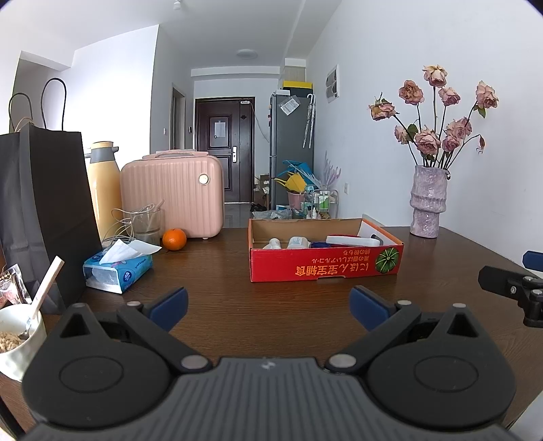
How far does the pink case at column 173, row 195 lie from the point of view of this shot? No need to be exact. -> 0.7 meters from the camera.
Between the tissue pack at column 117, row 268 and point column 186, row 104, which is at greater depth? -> Probably point column 186, row 104.
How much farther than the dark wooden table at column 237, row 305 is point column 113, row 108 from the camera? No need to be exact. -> Roughly 2.0 meters farther from the camera.
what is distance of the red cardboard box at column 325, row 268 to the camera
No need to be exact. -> About 0.5 meters.
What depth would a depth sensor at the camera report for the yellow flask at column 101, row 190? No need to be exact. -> That's 0.6 meters.
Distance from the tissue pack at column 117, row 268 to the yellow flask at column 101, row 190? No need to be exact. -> approx 0.4 meters
